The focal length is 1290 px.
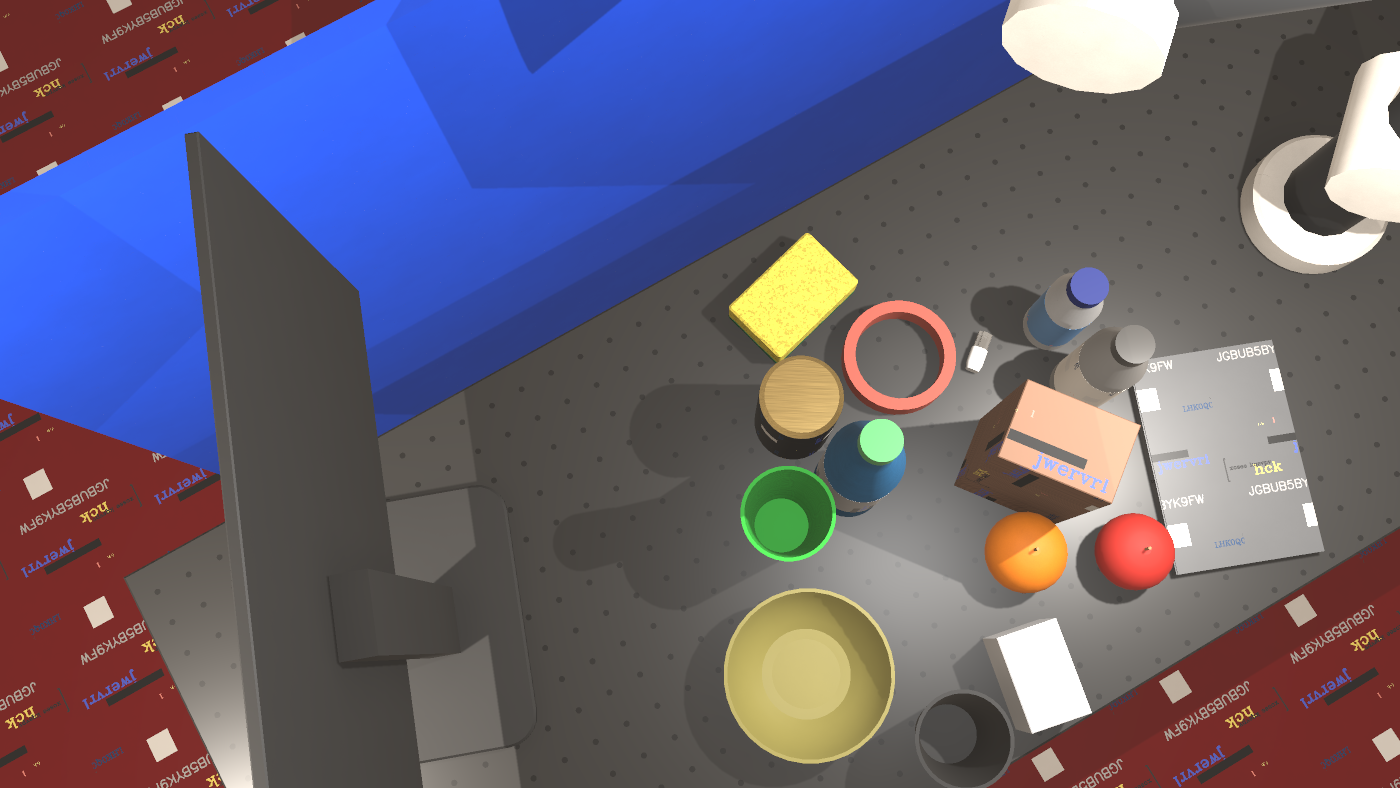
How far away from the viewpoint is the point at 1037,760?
181.8 centimetres

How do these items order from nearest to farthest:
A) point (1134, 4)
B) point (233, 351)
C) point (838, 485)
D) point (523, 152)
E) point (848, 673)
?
point (1134, 4) → point (233, 351) → point (838, 485) → point (848, 673) → point (523, 152)

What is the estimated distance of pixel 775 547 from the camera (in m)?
1.096

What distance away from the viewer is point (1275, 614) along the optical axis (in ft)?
6.079

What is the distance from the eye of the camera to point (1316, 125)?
45.94 inches

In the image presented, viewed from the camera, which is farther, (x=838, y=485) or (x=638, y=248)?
(x=638, y=248)

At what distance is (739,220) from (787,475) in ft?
2.606

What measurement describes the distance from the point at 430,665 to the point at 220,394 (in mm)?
443

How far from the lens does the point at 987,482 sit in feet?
3.406

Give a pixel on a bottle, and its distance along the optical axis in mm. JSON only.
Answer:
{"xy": [1104, 364], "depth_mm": 999}

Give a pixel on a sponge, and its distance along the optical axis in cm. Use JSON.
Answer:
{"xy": [792, 298], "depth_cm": 110.8}

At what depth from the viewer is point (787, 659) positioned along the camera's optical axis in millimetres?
1078

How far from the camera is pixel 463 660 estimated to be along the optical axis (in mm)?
1074

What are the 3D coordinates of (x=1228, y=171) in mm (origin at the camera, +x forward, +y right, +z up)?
(1159, 474, 200)

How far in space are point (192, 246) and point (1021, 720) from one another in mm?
761

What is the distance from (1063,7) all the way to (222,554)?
0.809m

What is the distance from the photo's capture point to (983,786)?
3.238 feet

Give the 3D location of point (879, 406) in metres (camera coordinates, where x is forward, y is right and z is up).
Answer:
(1.101, 0.153, -0.011)

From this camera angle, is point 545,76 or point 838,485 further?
point 545,76
